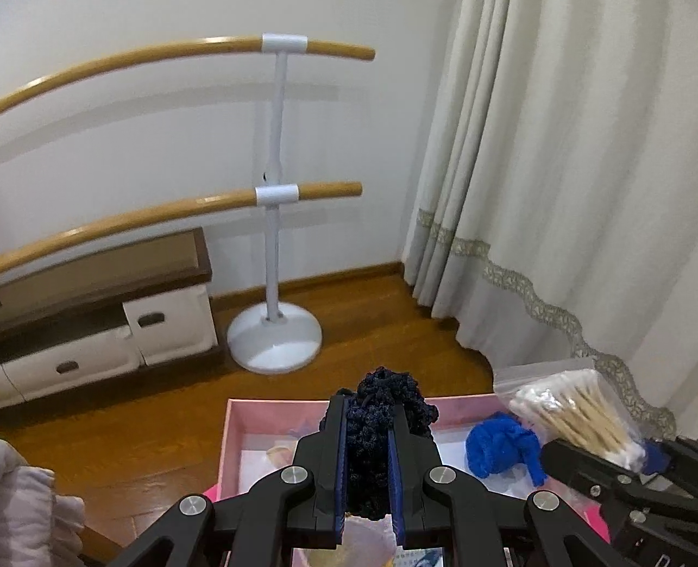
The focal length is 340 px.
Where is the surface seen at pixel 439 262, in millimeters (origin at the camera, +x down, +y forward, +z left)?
(-109, 1642, -440)

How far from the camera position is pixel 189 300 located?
1107 mm

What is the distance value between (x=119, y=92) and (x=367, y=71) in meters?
1.031

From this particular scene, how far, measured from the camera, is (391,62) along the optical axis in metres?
1.341

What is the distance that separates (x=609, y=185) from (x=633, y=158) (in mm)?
134

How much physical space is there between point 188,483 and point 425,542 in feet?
4.181

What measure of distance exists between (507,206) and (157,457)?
1.685 metres

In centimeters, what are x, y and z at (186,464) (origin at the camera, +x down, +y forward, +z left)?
(64.8, 103.6, 62.0)

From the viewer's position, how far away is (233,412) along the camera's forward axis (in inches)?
12.27

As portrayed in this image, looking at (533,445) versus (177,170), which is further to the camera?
(177,170)

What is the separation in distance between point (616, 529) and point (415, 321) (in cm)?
169.4

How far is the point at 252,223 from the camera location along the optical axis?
1500mm

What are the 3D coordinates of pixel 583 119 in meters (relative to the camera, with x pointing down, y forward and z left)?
(-0.597, 0.876, -0.782)

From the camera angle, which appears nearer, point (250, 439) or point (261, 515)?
point (261, 515)

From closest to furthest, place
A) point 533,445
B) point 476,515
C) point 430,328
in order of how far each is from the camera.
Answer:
1. point 476,515
2. point 533,445
3. point 430,328

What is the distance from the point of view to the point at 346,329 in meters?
1.683

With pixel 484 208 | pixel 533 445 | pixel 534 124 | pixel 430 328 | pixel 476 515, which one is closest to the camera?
pixel 476 515

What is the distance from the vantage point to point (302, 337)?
149.5cm

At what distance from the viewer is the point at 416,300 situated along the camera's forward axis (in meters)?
1.925

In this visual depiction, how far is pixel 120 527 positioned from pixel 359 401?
1.319 meters

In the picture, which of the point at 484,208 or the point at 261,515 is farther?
the point at 484,208

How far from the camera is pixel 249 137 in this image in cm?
127.3

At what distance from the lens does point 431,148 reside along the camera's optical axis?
1.633 meters
